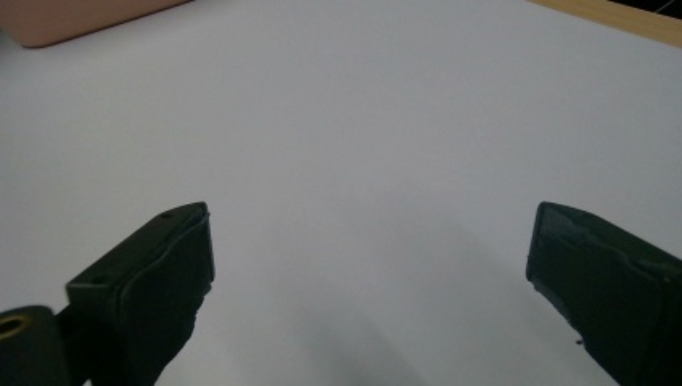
Point (452, 177) — depth?
19.5cm
Taking 20cm as the threshold, is point (472, 301) beyond it from the camera?
no
camera distance: point (584, 353) less than point (21, 230)?
yes
What's farther from the viewpoint: point (620, 86) or point (129, 356)?
point (620, 86)
Compute the depth of point (148, 95) in camera coordinates.
27.8cm
